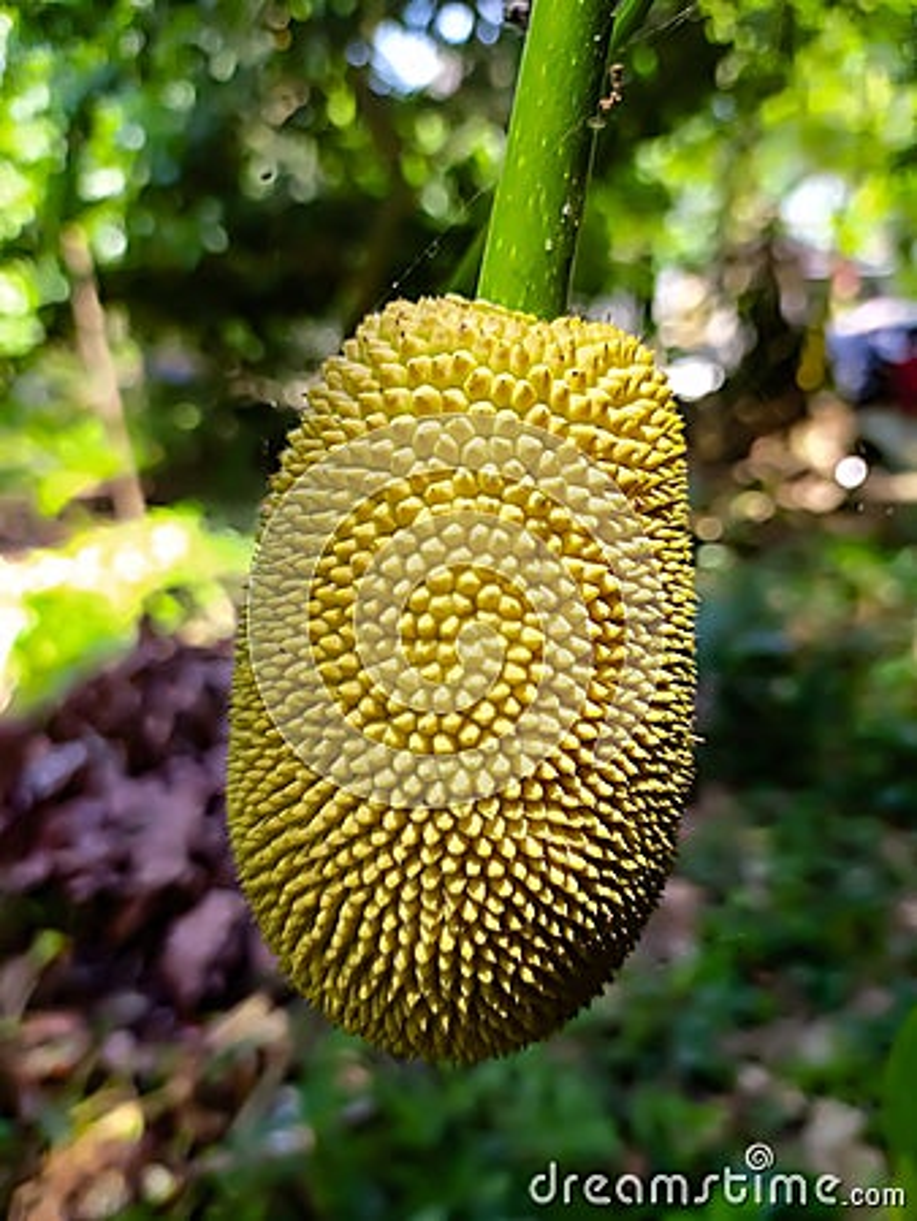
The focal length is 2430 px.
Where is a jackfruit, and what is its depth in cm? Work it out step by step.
Pixel: (467, 676)
Endpoints: (430, 1056), (500, 307)
Size in pixels = sqrt((500 - 430)^2 + (1056 - 307)^2) = 752 px
True size: about 14.5 cm
Depth = focal length * true size / size in pixels = 2430 * 14.5 / 752 = 46.9 cm
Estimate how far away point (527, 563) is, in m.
0.468
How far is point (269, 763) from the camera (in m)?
0.473
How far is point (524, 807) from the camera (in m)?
0.466
